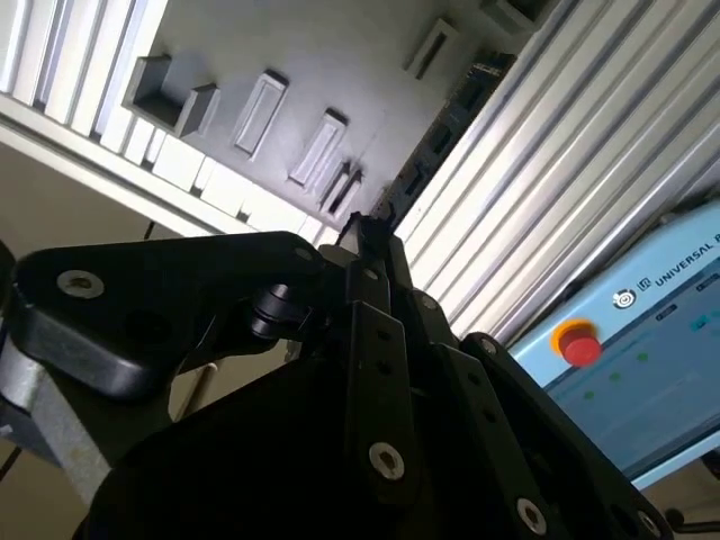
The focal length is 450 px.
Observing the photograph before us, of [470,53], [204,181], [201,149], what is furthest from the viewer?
[204,181]

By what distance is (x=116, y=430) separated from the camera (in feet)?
0.207

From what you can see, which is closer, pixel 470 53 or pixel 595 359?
pixel 470 53

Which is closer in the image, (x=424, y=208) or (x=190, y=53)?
(x=190, y=53)

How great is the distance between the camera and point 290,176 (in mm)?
322

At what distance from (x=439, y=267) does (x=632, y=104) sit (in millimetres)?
180

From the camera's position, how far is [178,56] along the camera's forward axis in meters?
0.292

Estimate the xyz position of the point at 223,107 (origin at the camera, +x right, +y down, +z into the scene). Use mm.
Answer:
(-93, -112, 305)

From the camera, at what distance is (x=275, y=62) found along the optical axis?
11.52 inches

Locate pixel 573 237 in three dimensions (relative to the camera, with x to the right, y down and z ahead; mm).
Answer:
(172, -25, 355)

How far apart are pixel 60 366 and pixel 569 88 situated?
1.102 ft

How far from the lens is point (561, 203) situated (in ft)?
1.122

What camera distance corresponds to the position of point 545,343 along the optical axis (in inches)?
14.29

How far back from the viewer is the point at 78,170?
13.12 inches

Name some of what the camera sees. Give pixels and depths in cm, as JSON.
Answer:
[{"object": "grey holder tray", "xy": [327, 68], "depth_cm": 29.4}, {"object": "red button", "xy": [579, 343], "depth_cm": 34.0}]

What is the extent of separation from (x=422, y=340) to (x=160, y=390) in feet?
0.199

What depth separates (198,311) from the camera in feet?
0.260

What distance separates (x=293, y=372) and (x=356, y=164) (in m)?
0.257
